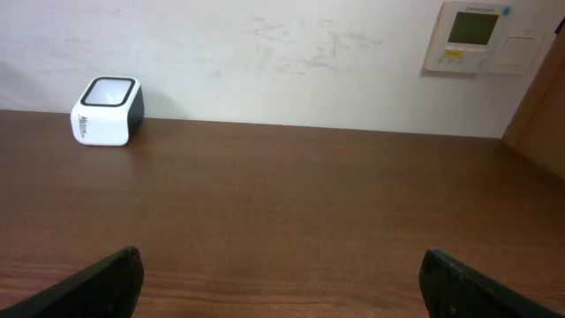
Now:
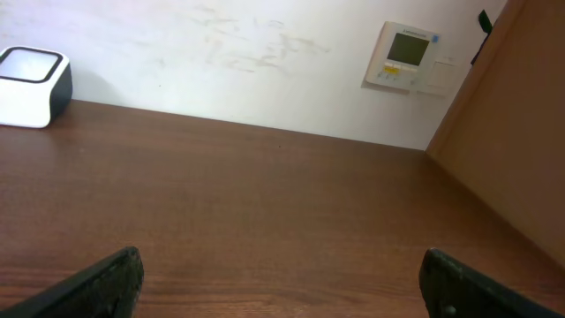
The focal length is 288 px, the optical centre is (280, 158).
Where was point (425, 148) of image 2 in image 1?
[500, 136]
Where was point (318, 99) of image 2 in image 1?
[373, 94]
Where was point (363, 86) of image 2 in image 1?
[422, 74]
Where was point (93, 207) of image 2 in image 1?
[168, 213]
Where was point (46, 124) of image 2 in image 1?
[125, 141]
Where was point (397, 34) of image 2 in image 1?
[459, 14]
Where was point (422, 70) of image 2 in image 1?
[491, 48]
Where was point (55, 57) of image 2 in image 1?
[129, 82]
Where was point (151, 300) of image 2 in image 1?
[224, 300]
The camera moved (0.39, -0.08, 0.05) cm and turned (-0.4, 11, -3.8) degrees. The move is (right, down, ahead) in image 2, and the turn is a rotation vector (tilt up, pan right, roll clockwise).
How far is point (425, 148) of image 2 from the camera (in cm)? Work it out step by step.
In image 1: (500, 136)
Lens distortion: small
With the camera's turn undone = (500, 136) rotated by (0.4, -11, 3.8) degrees = (424, 148)
Parallax in x = 424 - 425 = -1 px, too small to triangulate
Depth by eye ≈ 75.7 cm
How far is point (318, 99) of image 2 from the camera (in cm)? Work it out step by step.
In image 1: (373, 94)
Lens distortion: small
With the camera's turn undone = (373, 94) rotated by (0.4, -11, 3.8) degrees = (319, 99)
Parallax in x = 319 - 318 = 1 px, too small to triangulate
Depth by eye ≈ 63.4 cm
